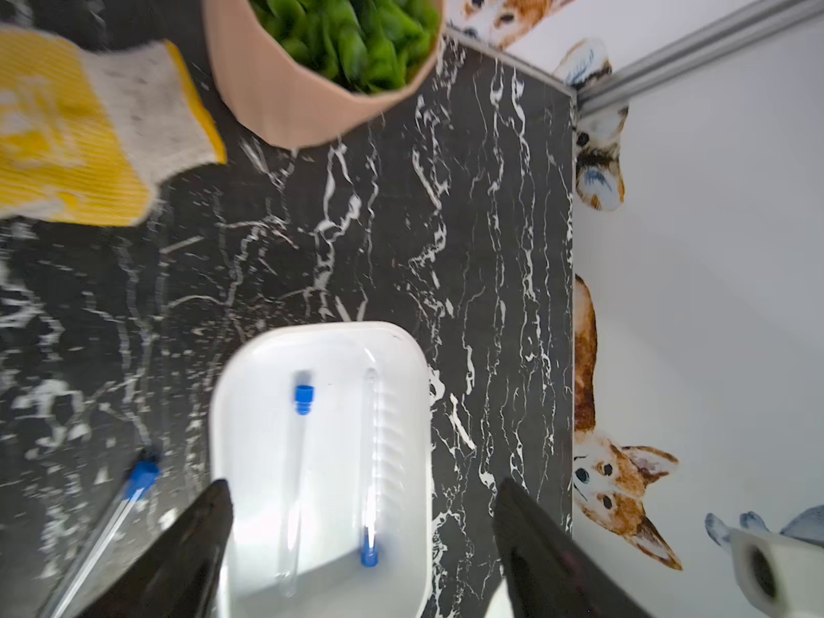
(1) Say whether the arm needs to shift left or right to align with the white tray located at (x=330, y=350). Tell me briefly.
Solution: Left, judging by the image.
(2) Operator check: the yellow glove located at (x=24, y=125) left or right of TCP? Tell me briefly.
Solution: Left!
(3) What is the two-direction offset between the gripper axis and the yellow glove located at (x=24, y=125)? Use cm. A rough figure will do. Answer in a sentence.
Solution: It's 20 cm left and 8 cm up.
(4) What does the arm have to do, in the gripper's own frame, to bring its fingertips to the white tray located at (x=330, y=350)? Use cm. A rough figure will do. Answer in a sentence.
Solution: It's 3 cm left, 9 cm down and 19 cm forward.
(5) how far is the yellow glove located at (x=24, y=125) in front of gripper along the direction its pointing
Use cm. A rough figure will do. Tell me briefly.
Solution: Around 16 cm forward.
